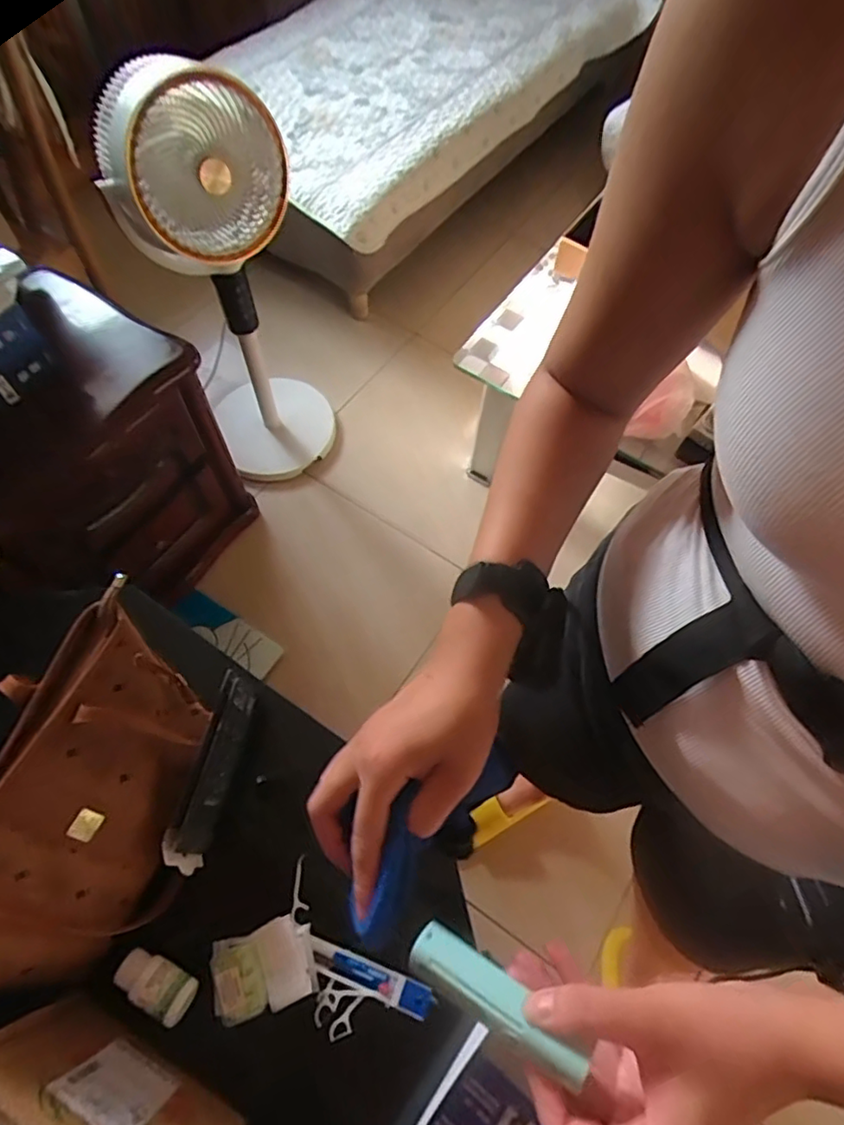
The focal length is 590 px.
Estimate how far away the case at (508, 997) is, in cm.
28.2
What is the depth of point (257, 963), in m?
0.579
